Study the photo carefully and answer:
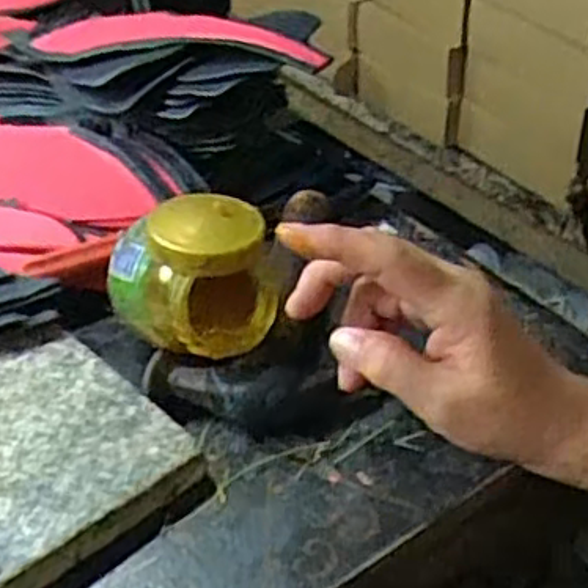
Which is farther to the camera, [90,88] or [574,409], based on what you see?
[90,88]

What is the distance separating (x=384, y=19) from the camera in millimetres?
1241

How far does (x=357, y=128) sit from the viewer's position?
1354mm

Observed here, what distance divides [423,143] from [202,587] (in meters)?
0.956

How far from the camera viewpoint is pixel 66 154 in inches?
21.77

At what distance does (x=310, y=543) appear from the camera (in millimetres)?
375

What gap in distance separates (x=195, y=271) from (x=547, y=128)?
84.3 centimetres

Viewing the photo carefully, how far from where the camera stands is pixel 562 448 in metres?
0.371

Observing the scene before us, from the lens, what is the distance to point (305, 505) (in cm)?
39.1

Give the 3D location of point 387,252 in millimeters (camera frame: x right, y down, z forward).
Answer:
(37, -17, 352)

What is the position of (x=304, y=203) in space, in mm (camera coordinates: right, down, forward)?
(6, -55, 533)

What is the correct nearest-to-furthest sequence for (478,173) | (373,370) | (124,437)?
(373,370), (124,437), (478,173)

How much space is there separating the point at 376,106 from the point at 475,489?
3.226ft

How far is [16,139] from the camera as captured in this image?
1.888 feet

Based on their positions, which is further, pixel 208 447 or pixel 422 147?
pixel 422 147

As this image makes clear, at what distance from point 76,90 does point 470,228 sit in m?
0.790

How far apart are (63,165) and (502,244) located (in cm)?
79.9

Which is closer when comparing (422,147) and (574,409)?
(574,409)

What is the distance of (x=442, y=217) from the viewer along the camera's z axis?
4.168ft

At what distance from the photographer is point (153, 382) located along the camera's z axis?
0.423 meters

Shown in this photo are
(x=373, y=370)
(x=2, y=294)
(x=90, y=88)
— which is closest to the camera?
(x=373, y=370)

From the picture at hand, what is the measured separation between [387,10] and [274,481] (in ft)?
3.178

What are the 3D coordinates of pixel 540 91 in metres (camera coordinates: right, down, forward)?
(0.302, -0.248, 1.087)
